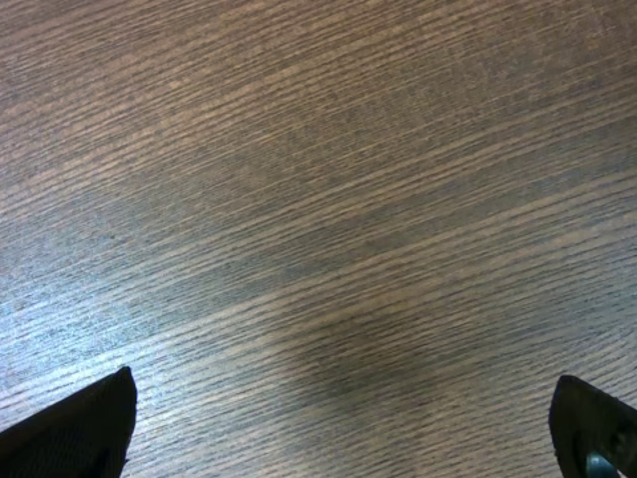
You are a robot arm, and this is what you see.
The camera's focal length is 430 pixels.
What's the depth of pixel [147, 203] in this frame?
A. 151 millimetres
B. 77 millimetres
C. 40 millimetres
A. 151 millimetres
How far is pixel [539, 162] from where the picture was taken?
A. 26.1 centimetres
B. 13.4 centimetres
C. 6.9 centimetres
B. 13.4 centimetres
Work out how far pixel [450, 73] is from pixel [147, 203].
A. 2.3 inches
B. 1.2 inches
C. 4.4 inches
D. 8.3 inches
C. 4.4 inches
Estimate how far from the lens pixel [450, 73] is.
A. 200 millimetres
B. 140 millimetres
B. 140 millimetres
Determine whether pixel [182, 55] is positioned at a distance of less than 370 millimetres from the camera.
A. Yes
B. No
A. Yes
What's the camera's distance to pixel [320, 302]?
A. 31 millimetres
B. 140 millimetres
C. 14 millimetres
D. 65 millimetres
B. 140 millimetres
